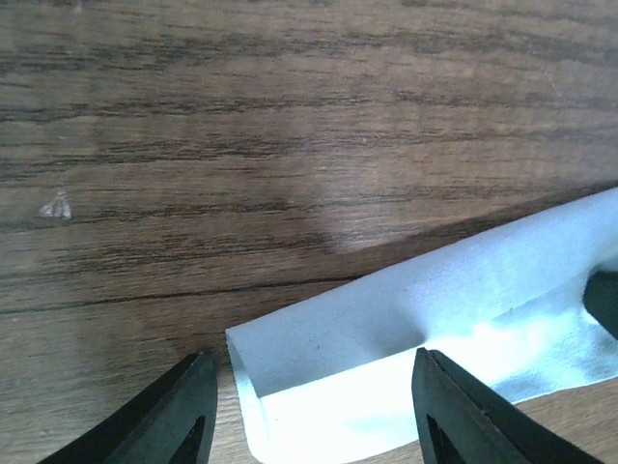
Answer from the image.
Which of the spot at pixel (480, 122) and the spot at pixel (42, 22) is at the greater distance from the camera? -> the spot at pixel (480, 122)
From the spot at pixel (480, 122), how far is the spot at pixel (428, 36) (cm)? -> about 2.7 centimetres
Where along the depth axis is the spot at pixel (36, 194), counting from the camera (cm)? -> about 7.5 centimetres
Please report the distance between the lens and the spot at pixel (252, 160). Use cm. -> about 8.6 centimetres
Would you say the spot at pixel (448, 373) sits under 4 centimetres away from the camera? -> no
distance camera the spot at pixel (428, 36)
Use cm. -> about 9.0 centimetres
